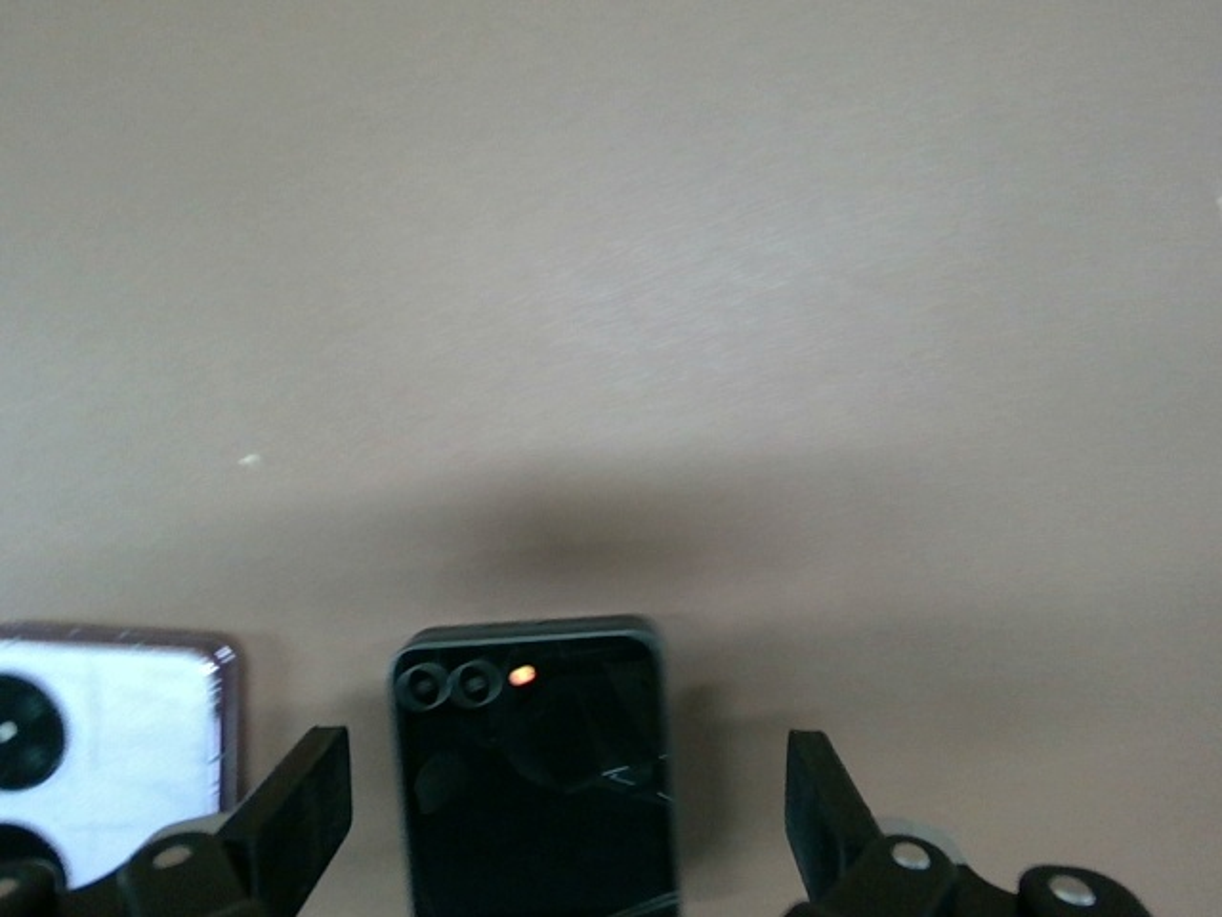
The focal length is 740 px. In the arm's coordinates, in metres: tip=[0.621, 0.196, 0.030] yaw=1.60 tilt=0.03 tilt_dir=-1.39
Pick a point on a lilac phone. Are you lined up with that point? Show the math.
Lilac phone: pixel (104, 736)
Where the gripper would land: (579, 702)
Error right in the image ≈ -0.124 m
Error up in the image ≈ -0.007 m
Image right, in the arm's axes = (cos(yaw), sin(yaw)) = (cos(1.60), sin(1.60)) = (-0.029, 1.000)
Image up, in the arm's axes = (-sin(yaw), cos(yaw)) = (-1.000, -0.029)
Move = error right · image right + error up · image up = -0.124 · (-0.029, 1.000) + (-0.007) · (-1.000, -0.029) = (0.011, -0.124) m
Goal = tip + move = (0.621, 0.196) + (0.011, -0.124) = (0.632, 0.072) m
Length of the move = √(0.011² + (-0.124)²) = 0.124 m
Lined up (within 0.02 m)? 0.124 ≥ 0.02, so no
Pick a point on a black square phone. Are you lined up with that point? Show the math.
Black square phone: pixel (539, 765)
Where the gripper would land: (579, 702)
Error right in the image ≈ -0.010 m
Error up in the image ≈ -0.017 m
Image right, in the arm's axes = (cos(yaw), sin(yaw)) = (cos(1.60), sin(1.60)) = (-0.029, 1.000)
Image up, in the arm's axes = (-sin(yaw), cos(yaw)) = (-1.000, -0.029)
Move = error right · image right + error up · image up = -0.010 · (-0.029, 1.000) + (-0.017) · (-1.000, -0.029) = (0.017, -0.010) m
Goal = tip + move = (0.621, 0.196) + (0.017, -0.010) = (0.638, 0.186) m
Length of the move = √(0.017² + (-0.010)²) = 0.01972 m
Lined up (within 0.02 m)? 0.01972 < 0.02, so yes
